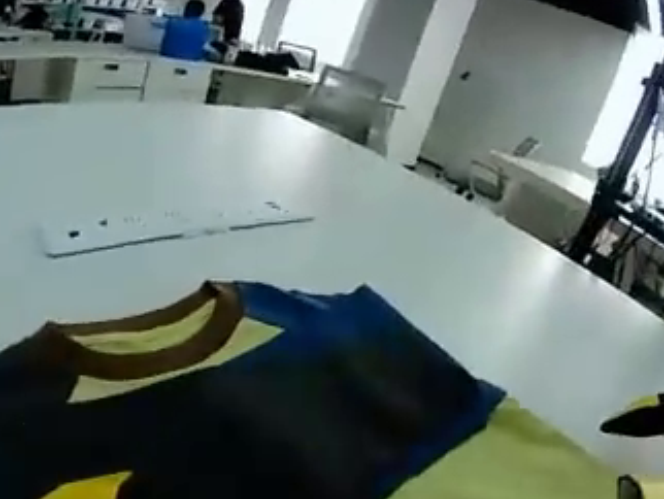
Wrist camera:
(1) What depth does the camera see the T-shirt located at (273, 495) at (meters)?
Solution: About 0.170 meters from the camera.
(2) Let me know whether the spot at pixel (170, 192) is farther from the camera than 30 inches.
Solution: no
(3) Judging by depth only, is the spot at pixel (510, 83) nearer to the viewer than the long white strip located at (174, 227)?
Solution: no
